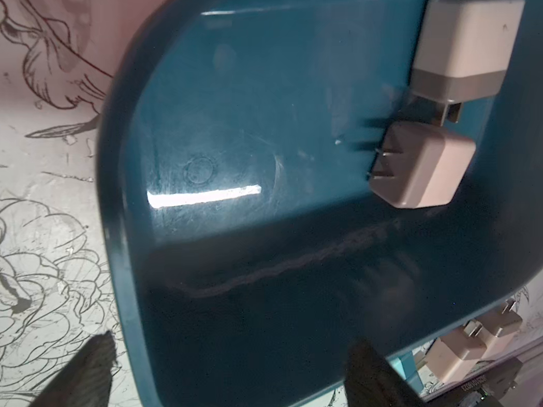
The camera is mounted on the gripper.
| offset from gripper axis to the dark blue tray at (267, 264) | right by 19 mm, down by 46 mm |
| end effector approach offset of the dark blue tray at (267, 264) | 85 mm |
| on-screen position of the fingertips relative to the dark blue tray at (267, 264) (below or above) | below |
